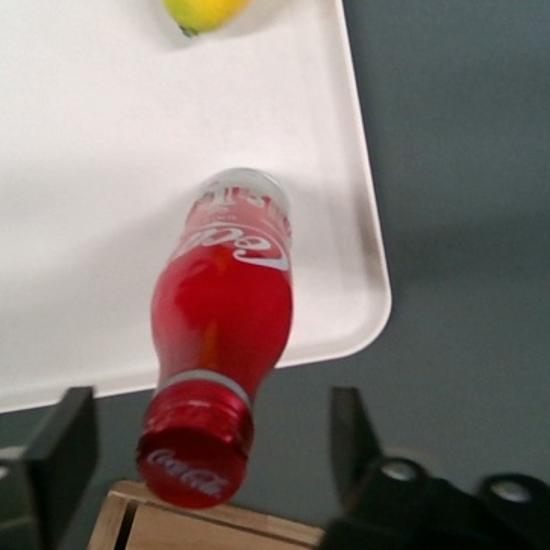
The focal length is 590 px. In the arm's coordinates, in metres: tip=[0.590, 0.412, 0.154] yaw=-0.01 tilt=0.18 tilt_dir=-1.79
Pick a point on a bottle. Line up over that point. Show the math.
Bottle: at (223, 290)
Spot straight below the gripper: (205, 412)
Gap right in the picture ~ 0.003 m
Gap up in the picture ~ 0.018 m
Picture right, in the arm's axes = (cos(yaw), sin(yaw)) = (cos(-0.01), sin(-0.01)) = (1.000, -0.010)
Picture up, in the arm's axes = (-sin(yaw), cos(yaw)) = (0.010, 1.000)
Move = gap right * picture right + gap up * picture up = 0.003 * (1.000, -0.010) + 0.018 * (0.010, 1.000) = (0.003, 0.018) m
New position = tip + move = (0.590, 0.412) + (0.003, 0.018) = (0.593, 0.430) m
Length of the move = sqrt(0.003**2 + 0.018**2) = 0.018 m
Lined up already (within 0.02 m)? 0.018 < 0.02, so yes
